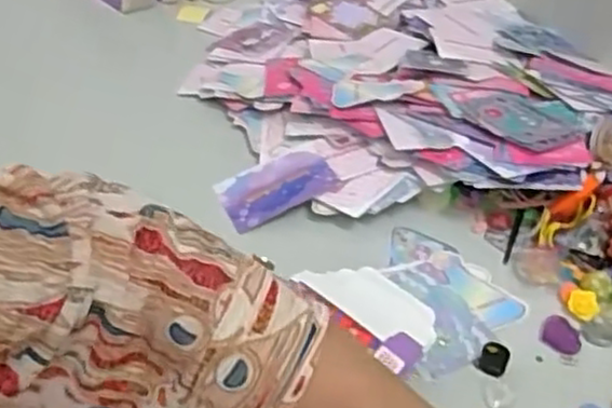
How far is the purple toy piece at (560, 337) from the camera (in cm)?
52.0
